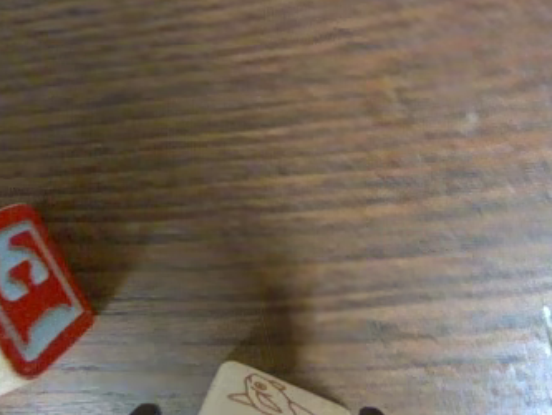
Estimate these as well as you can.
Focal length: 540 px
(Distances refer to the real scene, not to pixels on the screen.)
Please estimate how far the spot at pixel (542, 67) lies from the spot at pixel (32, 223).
Estimated: 10.2 cm.
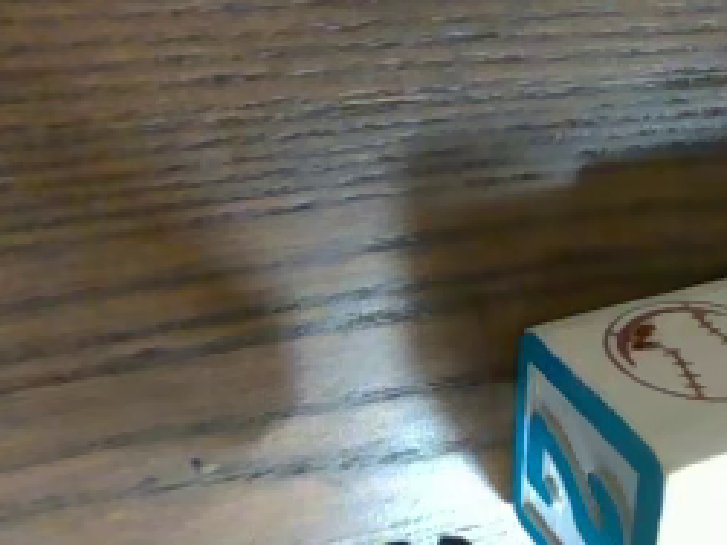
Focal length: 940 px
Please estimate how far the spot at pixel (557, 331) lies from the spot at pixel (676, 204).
Estimated: 2.3 cm.
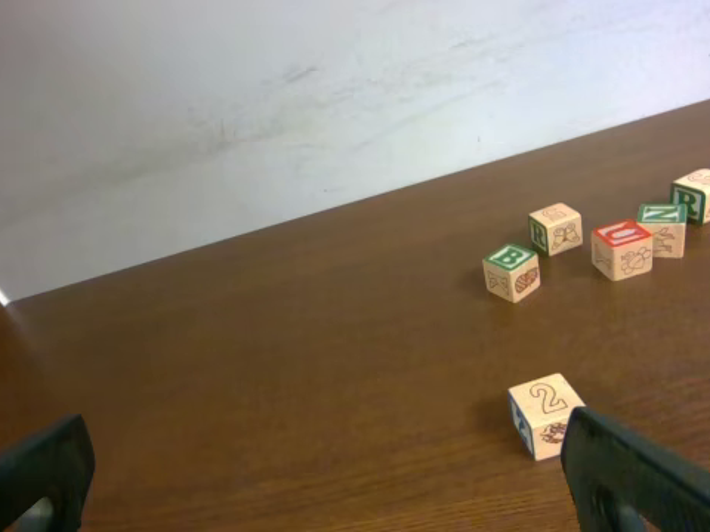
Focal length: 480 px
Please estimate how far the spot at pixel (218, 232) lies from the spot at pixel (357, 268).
Estimated: 25.0 cm.
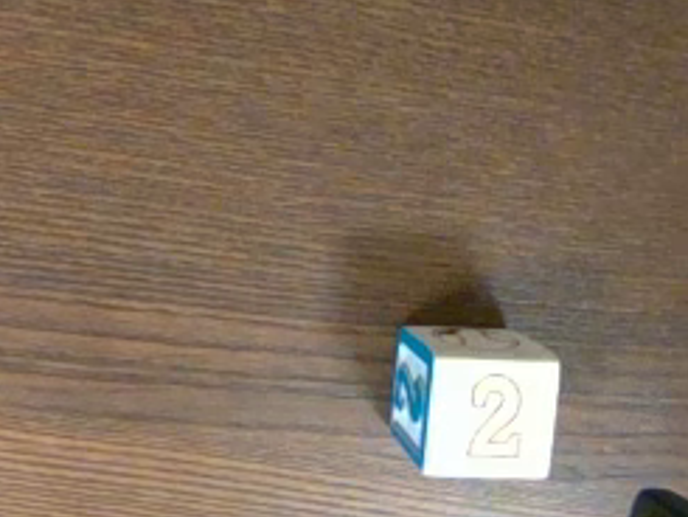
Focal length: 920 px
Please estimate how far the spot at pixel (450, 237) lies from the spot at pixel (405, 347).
Estimated: 3.1 cm.
